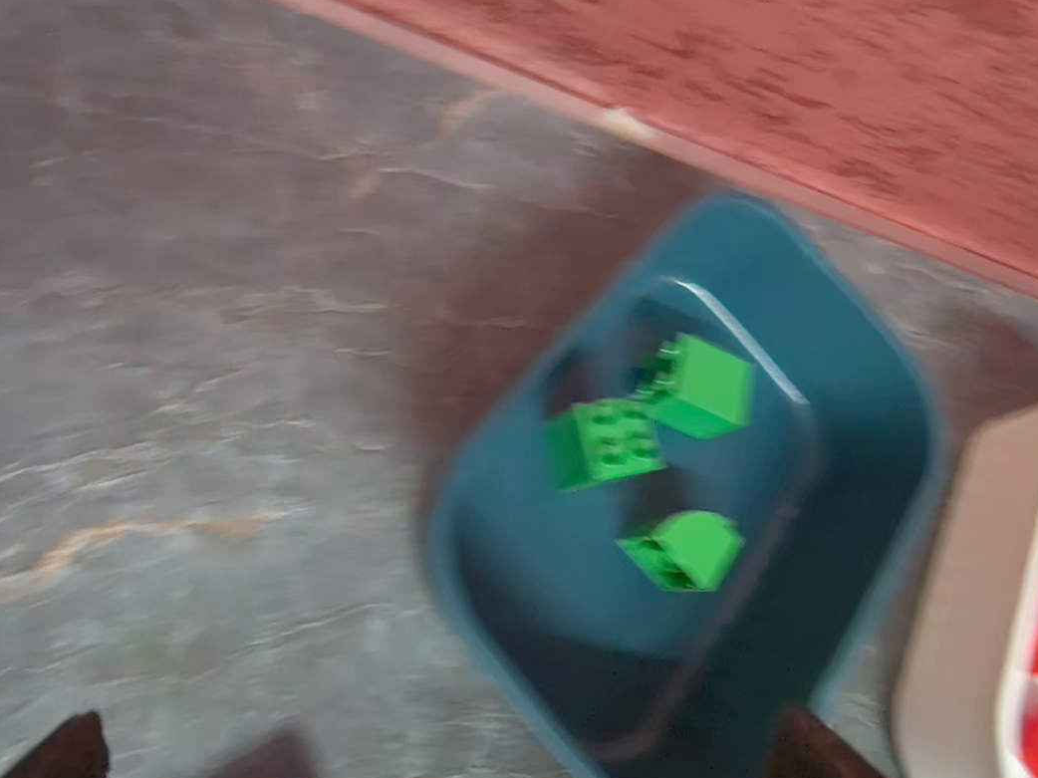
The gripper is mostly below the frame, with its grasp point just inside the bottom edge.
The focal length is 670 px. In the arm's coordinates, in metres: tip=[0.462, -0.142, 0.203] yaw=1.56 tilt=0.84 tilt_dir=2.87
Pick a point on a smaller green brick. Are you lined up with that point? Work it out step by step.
Smaller green brick: at (599, 434)
Spot straight below the gripper: (294, 670)
Offset right in the image ≈ 0.119 m
Offset up in the image ≈ 0.086 m
Image right, in the arm's axes = (cos(yaw), sin(yaw)) = (cos(1.56), sin(1.56)) = (0.011, 1.000)
Image up, in the arm's axes = (-sin(yaw), cos(yaw)) = (-1.000, 0.011)
Move = offset right × image right + offset up × image up = 0.119 × (0.011, 1.000) + 0.086 × (-1.000, 0.011) = (-0.085, 0.120) m
New position = tip + move = (0.462, -0.142) + (-0.085, 0.120) = (0.377, -0.022) m
Distance to move = √((-0.085)² + 0.120²) = 0.147 m
Lined up (within 0.02 m)? 0.147 ≥ 0.02, so no
